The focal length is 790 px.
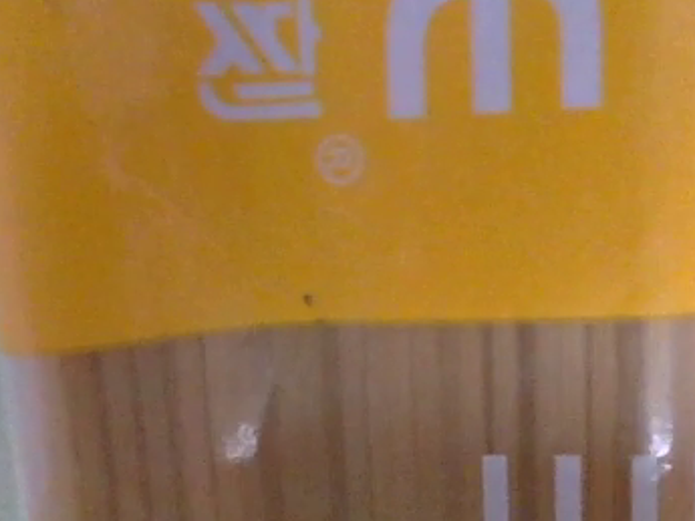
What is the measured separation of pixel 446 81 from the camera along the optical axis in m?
0.060

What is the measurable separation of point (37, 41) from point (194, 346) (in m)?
0.026

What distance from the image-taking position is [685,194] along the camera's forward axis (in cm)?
6.0

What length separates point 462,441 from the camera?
0.206ft

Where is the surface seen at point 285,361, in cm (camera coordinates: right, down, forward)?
(-0.5, 0.8, 6.4)

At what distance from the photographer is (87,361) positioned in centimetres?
6.4

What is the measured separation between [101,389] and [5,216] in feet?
0.052

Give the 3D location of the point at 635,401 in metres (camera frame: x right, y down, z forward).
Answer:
(0.023, 0.011, 0.061)

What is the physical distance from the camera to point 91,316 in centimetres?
6.4

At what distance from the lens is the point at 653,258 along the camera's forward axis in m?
0.060

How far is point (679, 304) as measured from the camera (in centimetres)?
6.1

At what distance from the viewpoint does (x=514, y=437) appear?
0.205 feet

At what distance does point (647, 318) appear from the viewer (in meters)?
0.061

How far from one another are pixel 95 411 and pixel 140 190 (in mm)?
18

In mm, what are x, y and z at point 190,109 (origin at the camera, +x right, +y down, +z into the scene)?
(-12, -12, 62)

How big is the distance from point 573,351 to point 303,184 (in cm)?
2.5

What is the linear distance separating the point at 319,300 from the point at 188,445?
0.053 ft
